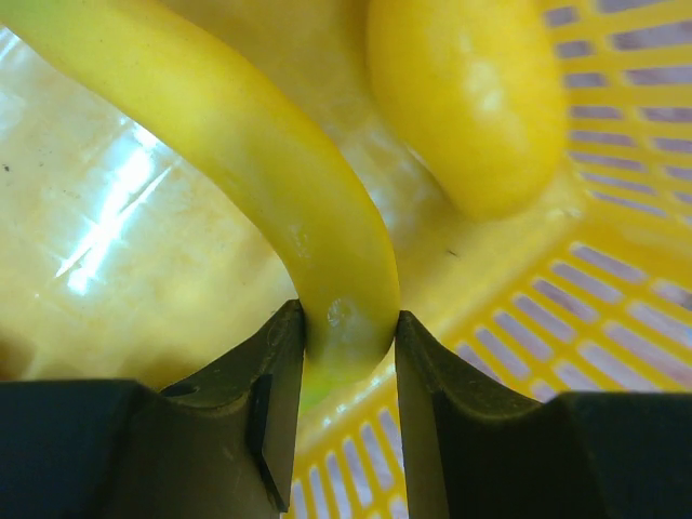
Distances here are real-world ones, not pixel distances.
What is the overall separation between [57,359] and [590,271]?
0.280m

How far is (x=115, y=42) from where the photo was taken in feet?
0.340

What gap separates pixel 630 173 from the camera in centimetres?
19.0

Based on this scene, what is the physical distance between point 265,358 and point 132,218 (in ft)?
0.438

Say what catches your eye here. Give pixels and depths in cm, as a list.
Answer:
- round yellow fruit (476, 97): 14.6 cm
- yellow banana (249, 151): 10.8 cm

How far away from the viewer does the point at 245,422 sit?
0.065 metres

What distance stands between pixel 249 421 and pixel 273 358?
2.7 centimetres

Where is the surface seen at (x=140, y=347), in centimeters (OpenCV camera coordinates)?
(-11.0, 4.4, 21.7)

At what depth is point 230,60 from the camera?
0.358 ft

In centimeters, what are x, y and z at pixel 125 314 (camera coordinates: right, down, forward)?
(-11.3, 2.5, 20.8)

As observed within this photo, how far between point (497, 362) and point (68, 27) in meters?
0.223

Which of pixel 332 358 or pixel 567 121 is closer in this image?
pixel 332 358

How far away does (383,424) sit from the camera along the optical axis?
0.247 m

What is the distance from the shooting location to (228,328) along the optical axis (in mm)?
224

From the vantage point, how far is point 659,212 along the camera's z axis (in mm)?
195

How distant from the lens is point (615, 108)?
0.166 m

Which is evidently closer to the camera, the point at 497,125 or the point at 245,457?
the point at 245,457
